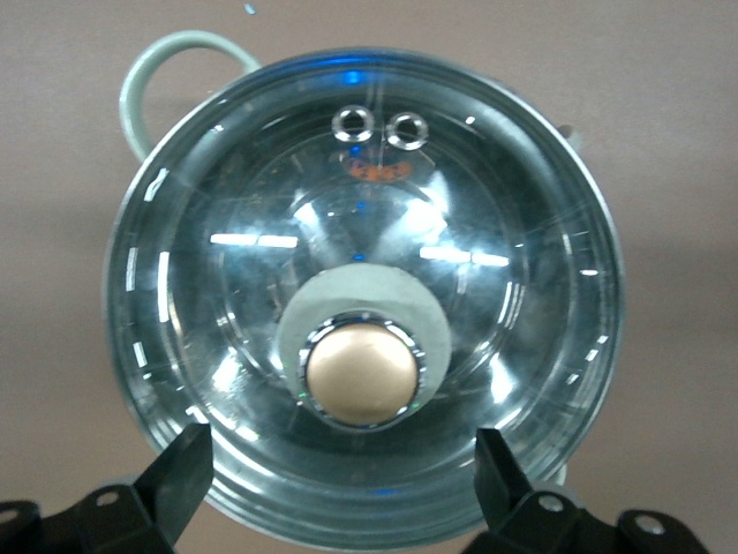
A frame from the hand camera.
how wide would u say the round knob is
approx. 3.7cm
Camera-to-round knob range?
approx. 15.1cm
